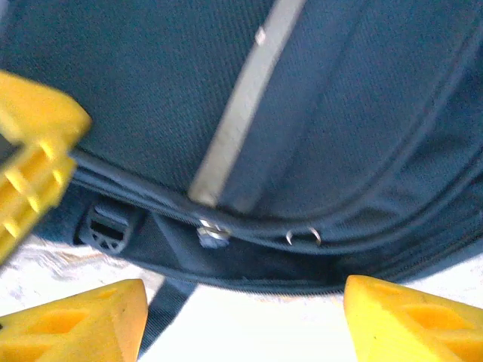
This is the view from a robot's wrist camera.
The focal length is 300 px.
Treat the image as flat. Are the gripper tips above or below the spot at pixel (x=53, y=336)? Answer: above
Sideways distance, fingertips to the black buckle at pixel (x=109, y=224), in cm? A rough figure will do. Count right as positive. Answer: -8
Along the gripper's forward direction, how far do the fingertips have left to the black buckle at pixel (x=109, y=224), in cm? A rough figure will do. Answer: 8
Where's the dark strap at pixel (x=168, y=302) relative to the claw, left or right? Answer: left
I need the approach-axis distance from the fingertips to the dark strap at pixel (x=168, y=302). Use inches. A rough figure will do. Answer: 4
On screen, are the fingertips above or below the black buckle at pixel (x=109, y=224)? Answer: below
